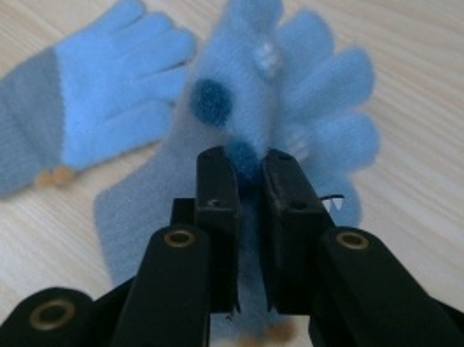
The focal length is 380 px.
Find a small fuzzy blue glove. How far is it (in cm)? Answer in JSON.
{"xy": [77, 107], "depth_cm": 20.3}
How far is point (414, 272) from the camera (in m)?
0.192
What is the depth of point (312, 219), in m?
0.067
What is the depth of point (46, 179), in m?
0.192
